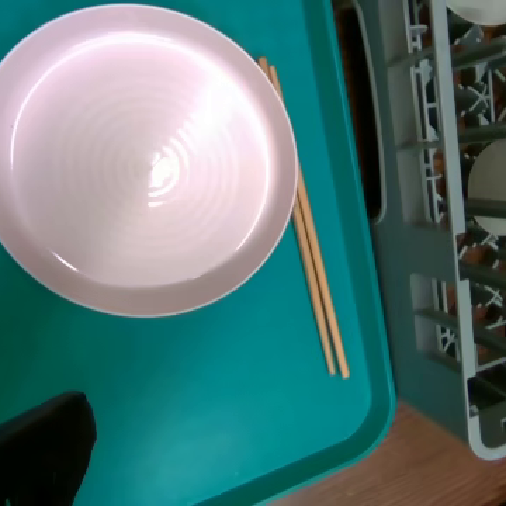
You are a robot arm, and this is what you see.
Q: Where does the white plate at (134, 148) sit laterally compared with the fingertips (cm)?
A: For the white plate at (134, 148): 11.2 centimetres to the left.
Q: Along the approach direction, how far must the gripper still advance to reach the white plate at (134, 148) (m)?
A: 0.216 metres ahead.
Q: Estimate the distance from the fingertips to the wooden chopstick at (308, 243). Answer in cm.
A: 24.7 centimetres.
